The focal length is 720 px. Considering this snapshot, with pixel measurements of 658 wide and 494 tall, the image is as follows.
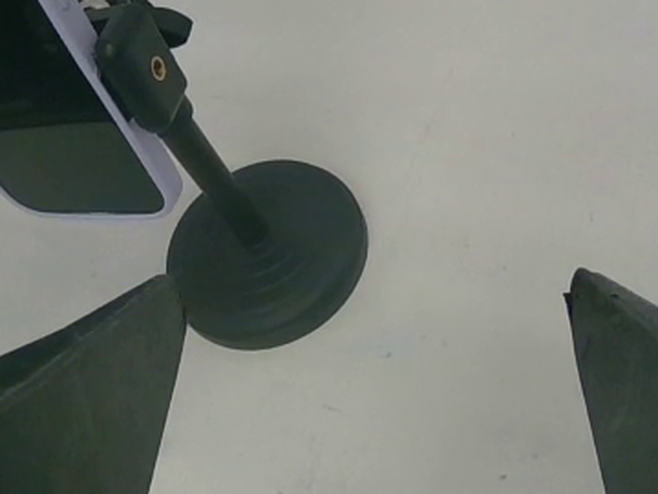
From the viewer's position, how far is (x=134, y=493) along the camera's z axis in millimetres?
126

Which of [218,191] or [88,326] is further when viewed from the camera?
[218,191]

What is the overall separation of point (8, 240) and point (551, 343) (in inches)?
13.20

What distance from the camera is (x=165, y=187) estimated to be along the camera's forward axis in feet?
0.837

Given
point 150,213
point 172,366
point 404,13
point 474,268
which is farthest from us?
point 404,13

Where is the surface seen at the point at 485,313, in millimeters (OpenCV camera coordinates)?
(76, 32, 343)

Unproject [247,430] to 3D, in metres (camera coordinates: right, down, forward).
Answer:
(-0.038, 0.087, 0.348)

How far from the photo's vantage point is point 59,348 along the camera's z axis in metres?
0.106

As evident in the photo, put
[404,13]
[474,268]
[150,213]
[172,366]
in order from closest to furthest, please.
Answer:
[172,366]
[150,213]
[474,268]
[404,13]

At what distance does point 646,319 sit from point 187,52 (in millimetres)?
456

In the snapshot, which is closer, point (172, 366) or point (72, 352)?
point (72, 352)

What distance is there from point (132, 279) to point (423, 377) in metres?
0.181

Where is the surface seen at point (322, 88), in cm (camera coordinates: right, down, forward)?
(-0.4, -10.2, 45.5)

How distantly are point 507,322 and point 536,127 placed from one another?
0.122 metres

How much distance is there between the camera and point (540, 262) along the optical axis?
349mm

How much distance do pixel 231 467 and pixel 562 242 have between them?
193mm

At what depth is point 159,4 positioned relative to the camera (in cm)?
55.4

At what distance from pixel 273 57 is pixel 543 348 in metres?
0.274

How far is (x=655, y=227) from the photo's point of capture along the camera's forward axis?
341 mm

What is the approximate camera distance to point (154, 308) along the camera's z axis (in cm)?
13.5

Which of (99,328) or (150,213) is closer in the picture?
(99,328)

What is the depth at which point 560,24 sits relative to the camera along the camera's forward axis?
42.8cm

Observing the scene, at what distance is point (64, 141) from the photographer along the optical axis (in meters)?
0.247
